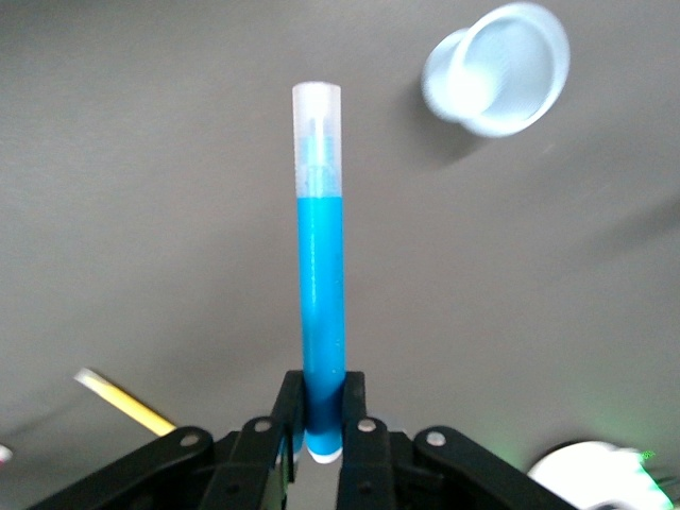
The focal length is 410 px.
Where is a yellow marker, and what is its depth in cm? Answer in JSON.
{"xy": [92, 381], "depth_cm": 47.9}
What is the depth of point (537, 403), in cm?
57.0
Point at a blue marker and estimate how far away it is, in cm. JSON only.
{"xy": [315, 98], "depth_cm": 13.0}
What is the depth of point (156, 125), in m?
0.394
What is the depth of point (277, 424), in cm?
12.2
